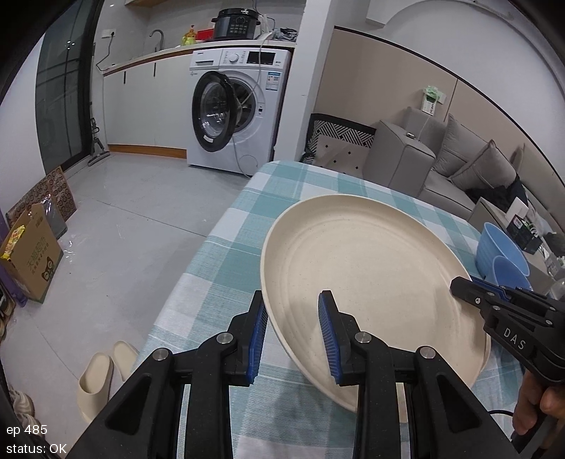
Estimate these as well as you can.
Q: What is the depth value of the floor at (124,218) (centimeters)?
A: 89.8 cm
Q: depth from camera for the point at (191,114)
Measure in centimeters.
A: 108.6 cm
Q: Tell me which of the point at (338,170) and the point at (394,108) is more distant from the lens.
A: The point at (338,170)
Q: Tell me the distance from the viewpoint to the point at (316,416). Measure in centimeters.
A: 14.9 cm
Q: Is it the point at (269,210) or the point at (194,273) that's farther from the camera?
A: The point at (269,210)
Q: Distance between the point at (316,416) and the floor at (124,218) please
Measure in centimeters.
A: 122.0 cm
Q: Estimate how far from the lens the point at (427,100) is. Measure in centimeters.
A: 111.7 cm
